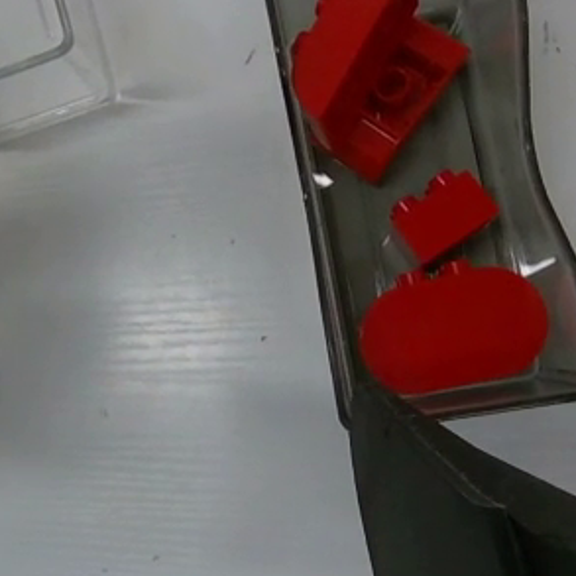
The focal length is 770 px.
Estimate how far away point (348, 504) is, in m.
0.30
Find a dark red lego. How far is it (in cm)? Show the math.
Position in the image: (433, 223)
Edges: (404, 241), (481, 187)
Size in pixels = √((481 - 404)² + (241 - 187)²) = 94 px
Actual size ≈ 3.2 cm
Distance = focal length × actual size / size in pixels = 770 × 3.2 / 94 = 26.2 cm
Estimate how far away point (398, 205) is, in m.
0.28
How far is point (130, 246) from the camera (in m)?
0.33
